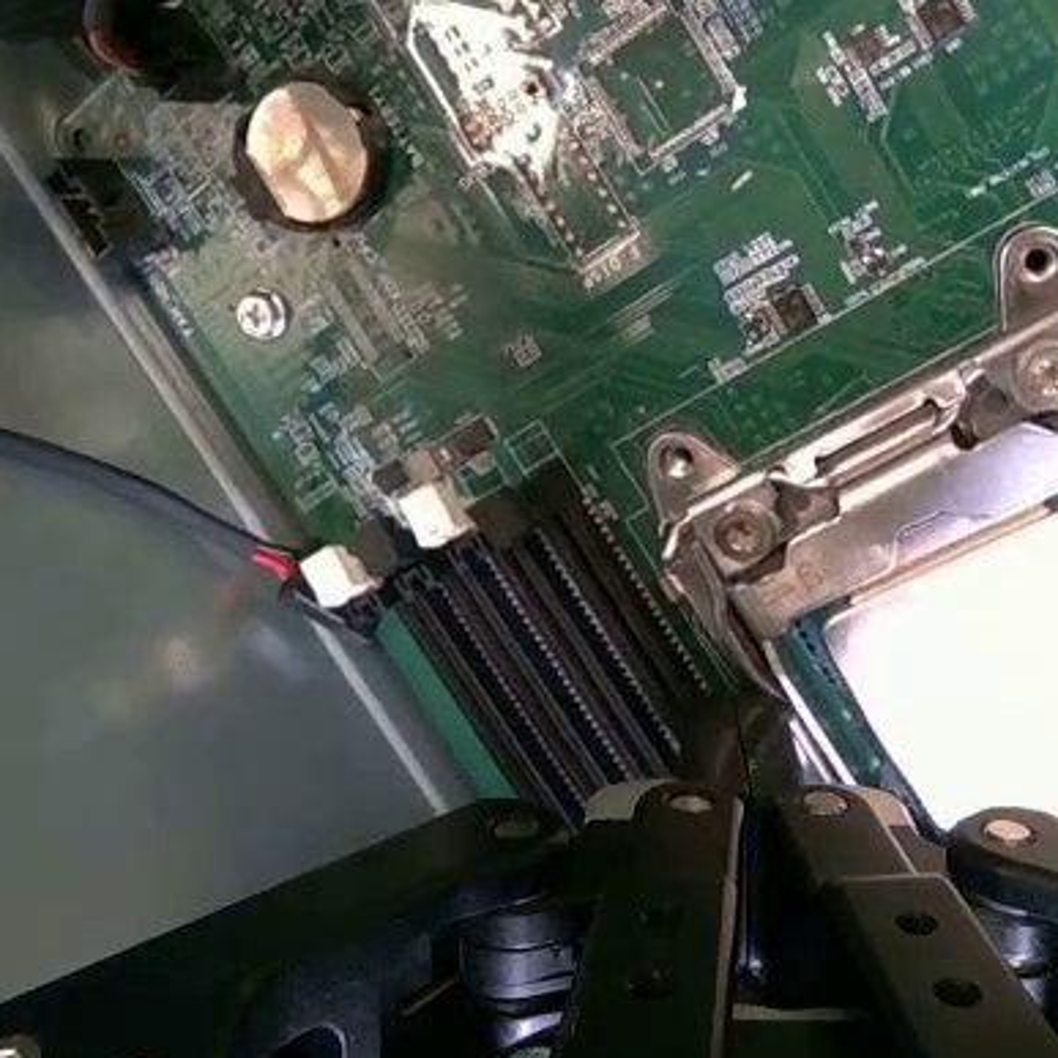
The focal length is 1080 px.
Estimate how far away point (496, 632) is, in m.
0.171
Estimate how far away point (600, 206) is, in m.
0.152
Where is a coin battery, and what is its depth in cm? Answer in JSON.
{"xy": [307, 151], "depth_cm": 15.6}
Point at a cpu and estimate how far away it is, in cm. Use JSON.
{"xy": [1023, 665], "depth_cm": 14.6}
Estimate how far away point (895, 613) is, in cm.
14.9
